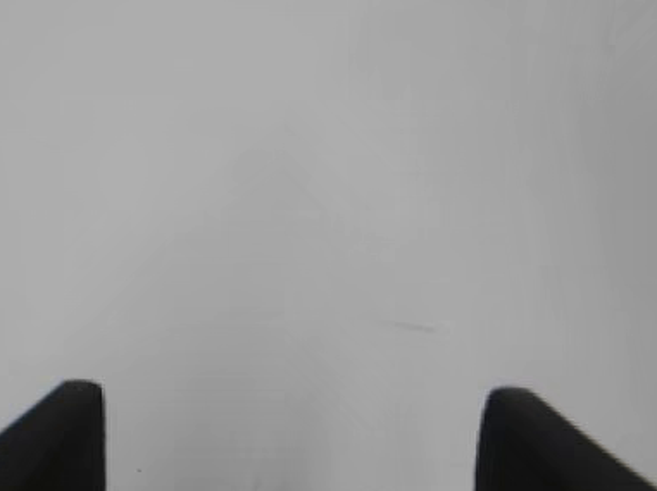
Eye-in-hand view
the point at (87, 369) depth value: 13.6 inches
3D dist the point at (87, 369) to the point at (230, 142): 5.6 inches
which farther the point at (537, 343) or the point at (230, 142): the point at (230, 142)
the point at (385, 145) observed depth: 16.9 inches
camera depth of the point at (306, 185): 16.2 inches
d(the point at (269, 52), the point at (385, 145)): 3.7 inches
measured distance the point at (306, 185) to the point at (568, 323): 5.4 inches
